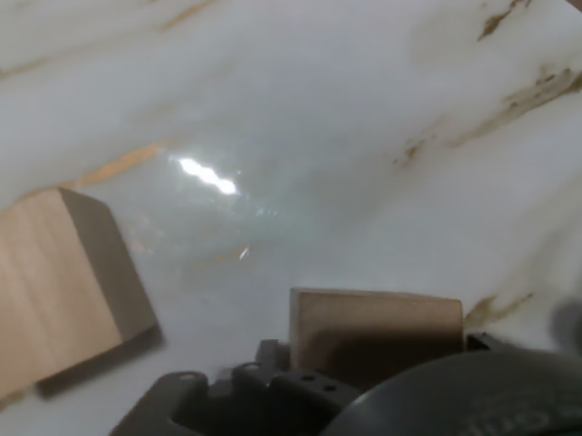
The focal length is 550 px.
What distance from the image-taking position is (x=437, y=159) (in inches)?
10.29

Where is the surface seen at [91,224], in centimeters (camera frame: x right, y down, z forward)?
(-7.8, 0.3, 21.3)

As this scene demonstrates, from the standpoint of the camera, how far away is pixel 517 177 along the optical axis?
26.3cm

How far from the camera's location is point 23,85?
0.829 ft

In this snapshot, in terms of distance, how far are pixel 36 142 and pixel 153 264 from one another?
0.255 ft

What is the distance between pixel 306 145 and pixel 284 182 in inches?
0.79

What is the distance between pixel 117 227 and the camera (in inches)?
9.79

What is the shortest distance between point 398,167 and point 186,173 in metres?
0.10

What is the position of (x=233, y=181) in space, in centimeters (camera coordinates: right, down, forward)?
(-2.7, -1.7, 25.5)

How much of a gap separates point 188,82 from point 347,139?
0.08 m

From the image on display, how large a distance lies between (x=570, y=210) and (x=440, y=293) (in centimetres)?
7.4

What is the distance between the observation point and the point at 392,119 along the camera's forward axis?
26.2 cm

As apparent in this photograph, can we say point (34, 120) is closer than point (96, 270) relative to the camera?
No

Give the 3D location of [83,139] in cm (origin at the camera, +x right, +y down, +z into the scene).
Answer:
(-9.6, -3.6, 25.2)

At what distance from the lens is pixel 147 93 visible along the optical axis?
0.839 feet

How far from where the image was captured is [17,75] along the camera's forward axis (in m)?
0.25

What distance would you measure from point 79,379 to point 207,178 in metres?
0.11

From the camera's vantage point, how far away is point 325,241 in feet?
0.84

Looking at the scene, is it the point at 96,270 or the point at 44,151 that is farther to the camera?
the point at 44,151

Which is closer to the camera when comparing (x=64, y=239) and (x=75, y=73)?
(x=64, y=239)

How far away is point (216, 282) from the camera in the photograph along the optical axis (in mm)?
250
